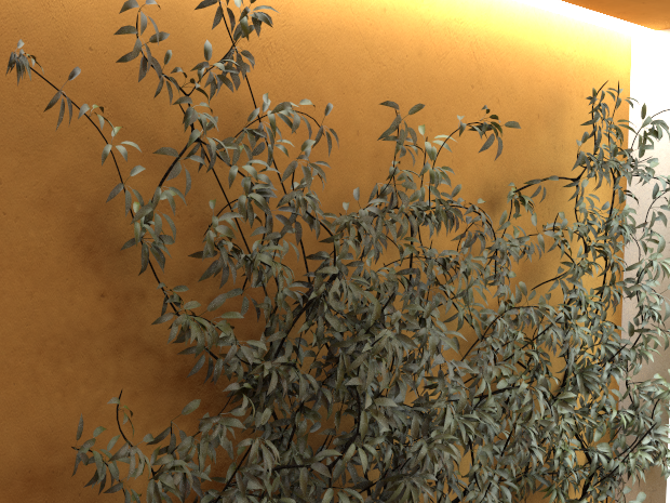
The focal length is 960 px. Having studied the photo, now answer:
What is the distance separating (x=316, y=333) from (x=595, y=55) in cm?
214

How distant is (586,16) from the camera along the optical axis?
9086mm

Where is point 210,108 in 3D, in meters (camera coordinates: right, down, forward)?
(-0.37, -0.43, 2.85)

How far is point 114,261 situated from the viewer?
284 centimetres

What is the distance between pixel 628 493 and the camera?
4477mm

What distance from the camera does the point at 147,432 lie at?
9.55 ft

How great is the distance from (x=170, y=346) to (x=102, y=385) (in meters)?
0.26

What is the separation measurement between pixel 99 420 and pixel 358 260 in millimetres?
1134

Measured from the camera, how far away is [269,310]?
9.67ft

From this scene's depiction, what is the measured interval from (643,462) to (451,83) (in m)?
1.68

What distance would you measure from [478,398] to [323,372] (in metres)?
0.68

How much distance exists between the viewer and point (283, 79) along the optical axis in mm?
3253

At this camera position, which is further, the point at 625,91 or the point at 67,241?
the point at 625,91

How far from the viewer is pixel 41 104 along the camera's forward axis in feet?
8.81

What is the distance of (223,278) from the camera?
2.76 meters

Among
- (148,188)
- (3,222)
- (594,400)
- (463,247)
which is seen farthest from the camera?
(594,400)

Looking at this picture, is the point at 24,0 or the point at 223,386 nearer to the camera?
the point at 24,0

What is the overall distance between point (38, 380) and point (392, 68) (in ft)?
5.71

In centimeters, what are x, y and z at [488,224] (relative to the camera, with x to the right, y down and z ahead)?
(55, -10, 348)

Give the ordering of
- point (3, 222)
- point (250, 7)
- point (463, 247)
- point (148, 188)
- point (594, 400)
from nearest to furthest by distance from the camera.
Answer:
point (3, 222), point (148, 188), point (250, 7), point (463, 247), point (594, 400)

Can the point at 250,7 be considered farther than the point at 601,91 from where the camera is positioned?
No

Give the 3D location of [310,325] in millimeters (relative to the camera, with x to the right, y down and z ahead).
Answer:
(-79, 236, 3076)

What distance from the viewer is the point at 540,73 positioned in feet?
13.6
